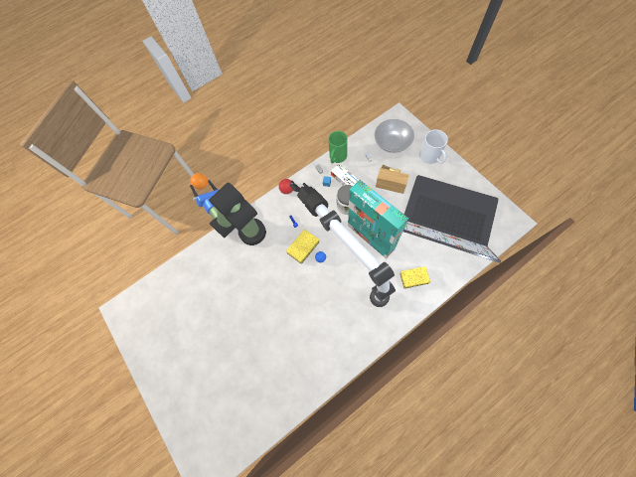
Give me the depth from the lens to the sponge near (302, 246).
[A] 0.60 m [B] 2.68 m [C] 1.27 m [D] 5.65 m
C
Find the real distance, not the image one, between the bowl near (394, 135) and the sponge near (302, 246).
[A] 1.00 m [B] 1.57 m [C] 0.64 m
C
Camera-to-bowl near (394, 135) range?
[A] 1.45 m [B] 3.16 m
A
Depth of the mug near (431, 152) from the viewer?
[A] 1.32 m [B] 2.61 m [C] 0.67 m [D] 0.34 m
A
